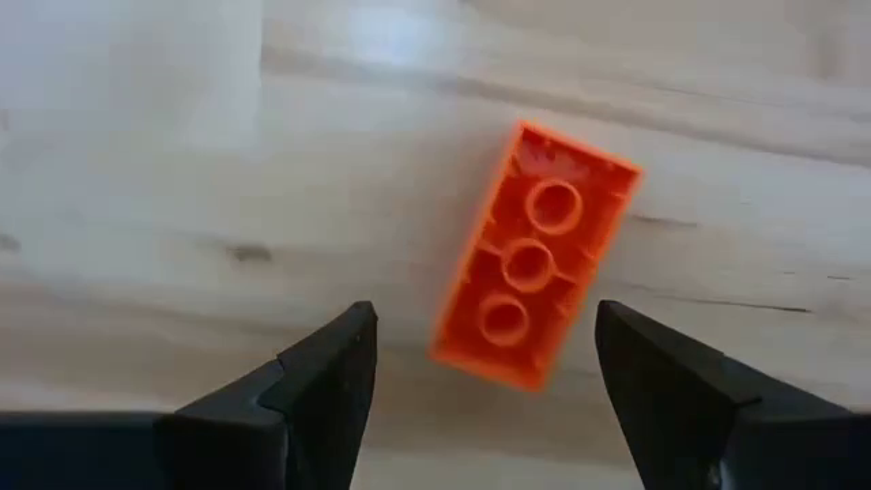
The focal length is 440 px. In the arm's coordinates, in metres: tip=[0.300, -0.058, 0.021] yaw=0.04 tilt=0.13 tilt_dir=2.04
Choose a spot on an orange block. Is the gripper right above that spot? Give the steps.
Orange block: at (534, 279)
Where the gripper would land: (483, 314)
Offset right in the picture ≈ 0.012 m
Offset up in the picture ≈ 0.010 m
Picture right, in the arm's axes = (cos(yaw), sin(yaw)) = (cos(0.04), sin(0.04)) = (0.999, 0.040)
Picture up, in the arm's axes = (-sin(yaw), cos(yaw)) = (-0.040, 0.999)
Move = offset right × picture right + offset up × picture up = 0.012 × (0.999, 0.040) + 0.010 × (-0.040, 0.999) = (0.012, 0.010) m
New position = tip + move = (0.300, -0.058) + (0.012, 0.010) = (0.312, -0.048) m
Distance to move = √(0.012² + 0.010²) = 0.016 m
Lined up (within 0.02 m)? 0.016 < 0.02, so yes
